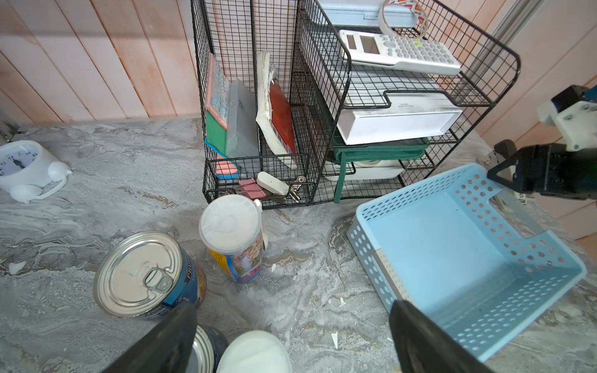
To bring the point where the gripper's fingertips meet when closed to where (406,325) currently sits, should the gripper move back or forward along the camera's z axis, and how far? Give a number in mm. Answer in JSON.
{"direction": "back", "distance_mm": 19}

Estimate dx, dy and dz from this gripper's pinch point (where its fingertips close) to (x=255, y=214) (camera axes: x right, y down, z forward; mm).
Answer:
(-42, -25, 139)

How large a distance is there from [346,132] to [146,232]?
27.7cm

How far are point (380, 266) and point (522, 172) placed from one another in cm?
25.6

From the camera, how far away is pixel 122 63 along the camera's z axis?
43.4cm

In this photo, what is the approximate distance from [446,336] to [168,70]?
1.921 ft

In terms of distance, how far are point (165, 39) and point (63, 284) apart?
43.6 centimetres

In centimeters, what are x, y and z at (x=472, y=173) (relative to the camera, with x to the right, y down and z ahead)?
(34.7, -3.2, 40.3)

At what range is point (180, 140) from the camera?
0.47m

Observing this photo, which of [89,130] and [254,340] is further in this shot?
[89,130]

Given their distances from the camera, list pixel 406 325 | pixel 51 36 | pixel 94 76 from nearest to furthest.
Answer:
pixel 406 325 → pixel 51 36 → pixel 94 76

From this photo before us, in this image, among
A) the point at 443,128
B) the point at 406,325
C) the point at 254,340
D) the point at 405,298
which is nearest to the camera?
the point at 406,325

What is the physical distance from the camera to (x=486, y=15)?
0.49m

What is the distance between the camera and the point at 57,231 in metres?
0.34

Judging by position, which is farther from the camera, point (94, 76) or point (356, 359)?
point (94, 76)

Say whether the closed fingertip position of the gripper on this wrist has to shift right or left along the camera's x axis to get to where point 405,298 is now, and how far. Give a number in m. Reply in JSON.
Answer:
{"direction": "right", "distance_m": 0.142}

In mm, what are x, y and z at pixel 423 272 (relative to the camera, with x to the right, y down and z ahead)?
(226, 132, 361)

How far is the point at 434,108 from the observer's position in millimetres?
282

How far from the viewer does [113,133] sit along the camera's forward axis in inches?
18.31

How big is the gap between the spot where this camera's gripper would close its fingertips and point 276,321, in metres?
0.25

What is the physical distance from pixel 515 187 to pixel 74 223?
724 millimetres

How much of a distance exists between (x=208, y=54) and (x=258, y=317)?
464mm

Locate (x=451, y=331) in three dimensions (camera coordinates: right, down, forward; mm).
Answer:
(231, 193, 305)

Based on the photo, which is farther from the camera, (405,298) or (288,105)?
(288,105)

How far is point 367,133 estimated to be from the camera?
0.28 meters

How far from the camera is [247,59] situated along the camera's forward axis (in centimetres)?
46.3

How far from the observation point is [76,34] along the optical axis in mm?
386
